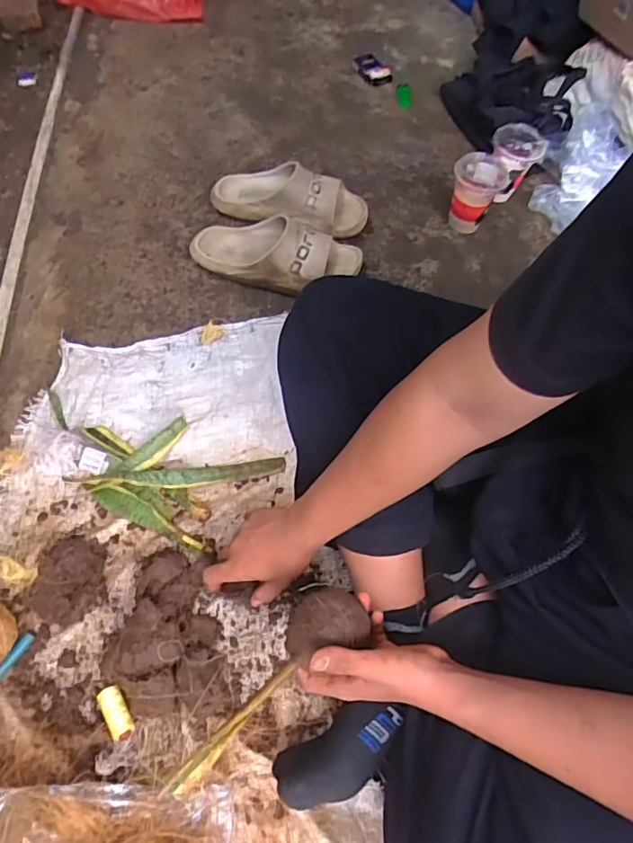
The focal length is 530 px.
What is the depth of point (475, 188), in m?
0.97
